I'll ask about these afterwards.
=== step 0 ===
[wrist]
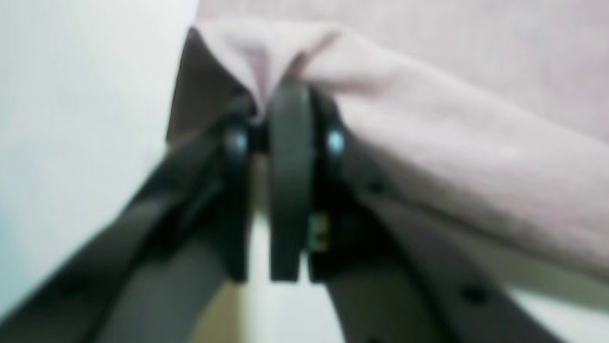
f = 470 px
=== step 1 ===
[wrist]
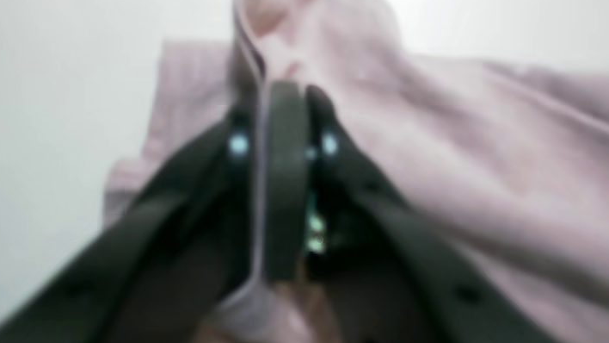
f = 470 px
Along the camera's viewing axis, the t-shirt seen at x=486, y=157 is 5.9 in out.
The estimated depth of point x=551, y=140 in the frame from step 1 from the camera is 6.0 in.
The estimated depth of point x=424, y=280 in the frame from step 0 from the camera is 2.7 in.
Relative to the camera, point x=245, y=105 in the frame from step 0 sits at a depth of 4.3 in.
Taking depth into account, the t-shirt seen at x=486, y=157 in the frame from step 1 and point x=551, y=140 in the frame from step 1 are 0.9 in apart.
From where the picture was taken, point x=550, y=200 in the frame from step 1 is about 5.9 in away.
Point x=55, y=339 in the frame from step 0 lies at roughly 2.1 in from the camera.
